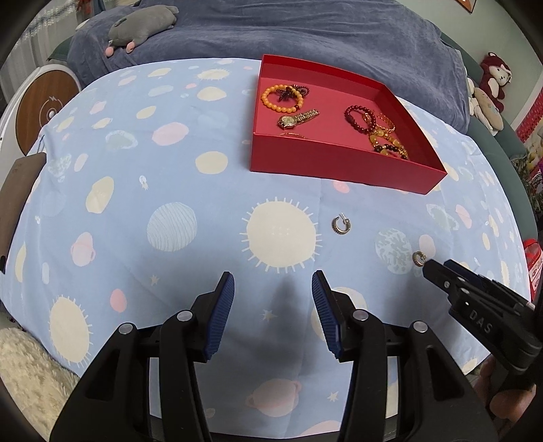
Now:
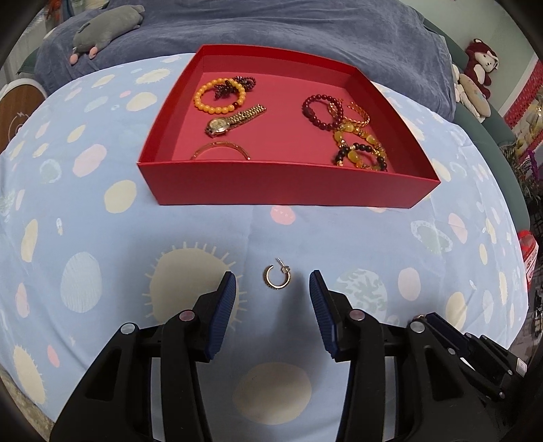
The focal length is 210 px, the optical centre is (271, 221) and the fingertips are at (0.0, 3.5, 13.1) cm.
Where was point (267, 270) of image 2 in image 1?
[334, 220]
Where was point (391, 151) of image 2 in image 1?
[411, 152]
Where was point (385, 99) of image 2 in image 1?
[406, 111]
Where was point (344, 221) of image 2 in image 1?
[380, 196]
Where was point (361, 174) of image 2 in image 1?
[392, 161]
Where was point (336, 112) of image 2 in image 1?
[370, 120]
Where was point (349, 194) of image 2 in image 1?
[384, 176]
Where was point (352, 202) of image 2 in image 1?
[385, 184]
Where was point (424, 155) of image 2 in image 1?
[437, 158]
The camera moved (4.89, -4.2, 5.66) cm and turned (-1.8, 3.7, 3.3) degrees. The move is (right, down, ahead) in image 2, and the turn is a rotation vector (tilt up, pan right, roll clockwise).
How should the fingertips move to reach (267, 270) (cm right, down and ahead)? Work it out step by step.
In image 1: (334, 220)
Lens distortion: small
Corrected for the turn = (334, 220) rotated by (1.8, -3.7, -3.3) degrees = (319, 210)
Parallax in y = 210 - 270 = -60 px
Pixels from centre = 210 - 221 = -11 px
Depth = (focal length * move down - pixels from centre * move ahead) / parallax = (210 * (-4.2) - (-11) * 5.66) / (-60) = (-882 - (-62.26)) / (-60) = -819.74 / (-60) = 13.7 cm
Right of the camera = (x - centre x) * depth / focal length = (267 - 271) * 13.7 / 210 = -0.3 cm
Down from the camera = (y - centre y) * depth / focal length = (270 - 221) * 13.7 / 210 = 3.2 cm
Offset = (right, down, depth) - fingertips = (-0.3, 3.2, 13.7) - (0.0, 3.5, 13.1) = (-0.3, -0.3, 0.6) cm
Between the fingers? maybe
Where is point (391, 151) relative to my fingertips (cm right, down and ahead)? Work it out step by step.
In image 1: (411, 152)
Lens distortion: too large to triangulate
Depth ~ 20.9 cm
Right of the camera ~ 14.2 cm
Down from the camera ~ -8.2 cm
Offset = (right, down, depth) - fingertips = (14.2, -8.2, 20.9) - (0.0, 3.5, 13.1) = (14.2, -11.7, 7.8) cm
Between the fingers? no
